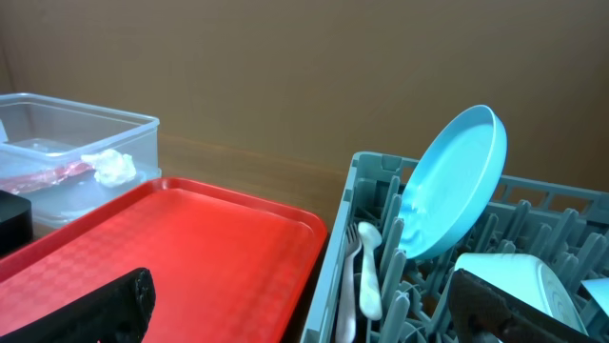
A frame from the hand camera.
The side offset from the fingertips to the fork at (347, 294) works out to 0.043 m to the right.
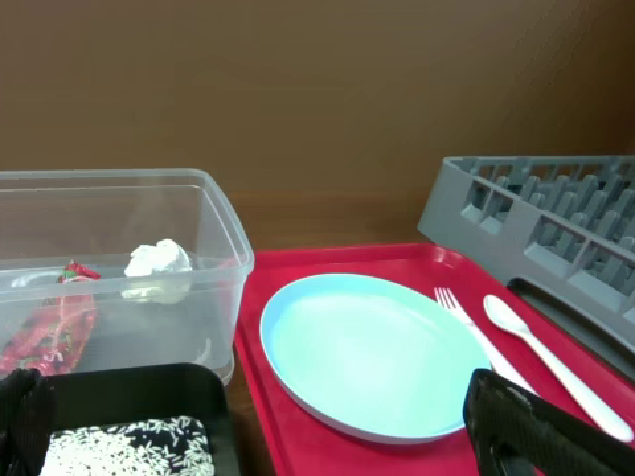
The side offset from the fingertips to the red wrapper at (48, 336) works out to 0.124 m to the left.
